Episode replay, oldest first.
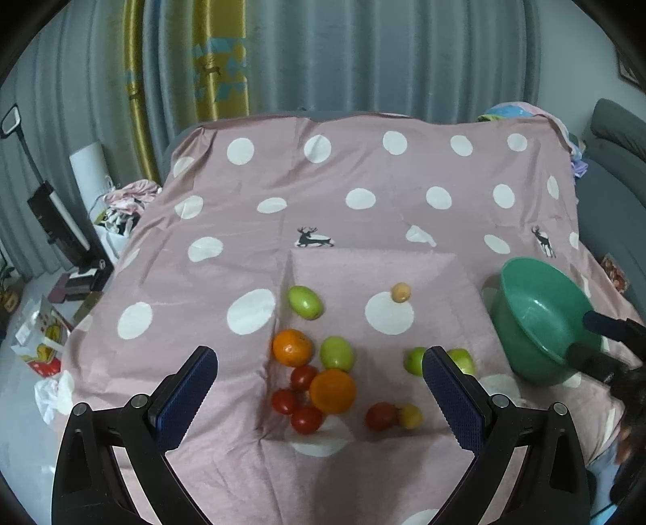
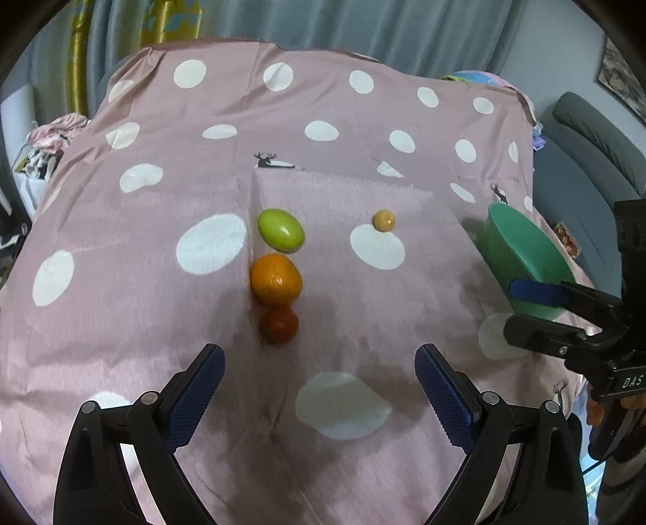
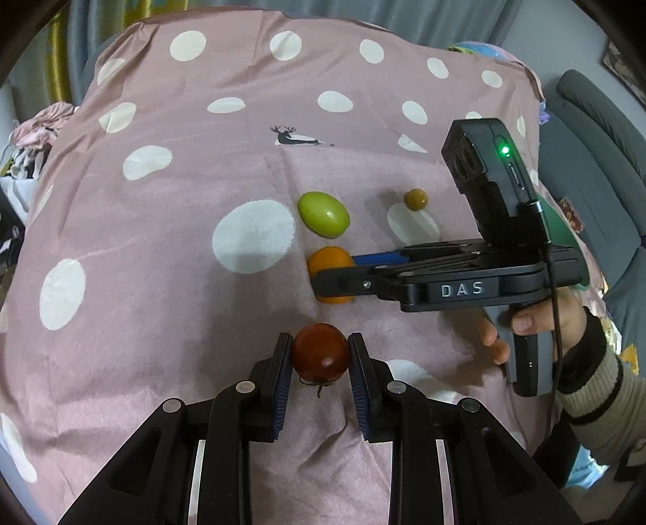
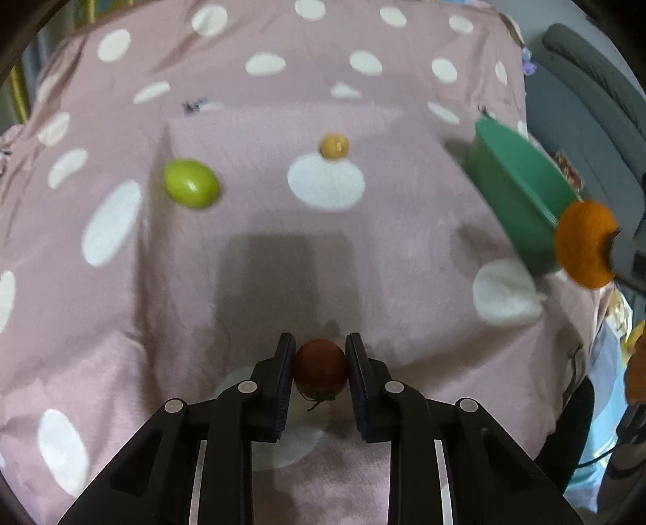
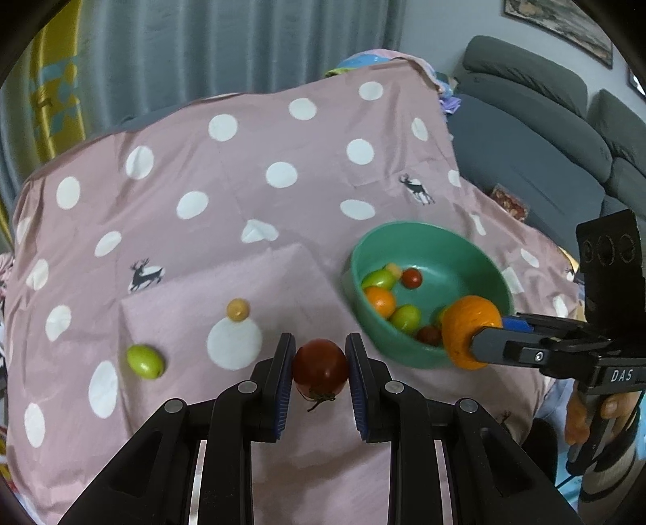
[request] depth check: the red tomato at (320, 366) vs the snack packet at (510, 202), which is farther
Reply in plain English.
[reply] Of the red tomato at (320, 366) and the snack packet at (510, 202), the more remote from the camera is the snack packet.
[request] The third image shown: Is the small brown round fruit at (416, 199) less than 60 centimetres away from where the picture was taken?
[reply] Yes.
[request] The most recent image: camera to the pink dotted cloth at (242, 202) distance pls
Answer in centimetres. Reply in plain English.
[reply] The z-distance from the camera to the pink dotted cloth at (242, 202) is 45.4 centimetres.
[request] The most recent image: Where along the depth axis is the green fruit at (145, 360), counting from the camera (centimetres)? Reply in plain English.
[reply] Relative to the camera, the green fruit at (145, 360) sits at a depth of 21.3 centimetres.
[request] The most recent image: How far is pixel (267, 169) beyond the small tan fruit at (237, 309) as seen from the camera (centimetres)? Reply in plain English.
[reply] The depth of pixel (267, 169) minus the depth of the small tan fruit at (237, 309) comes out to 22.1 centimetres.
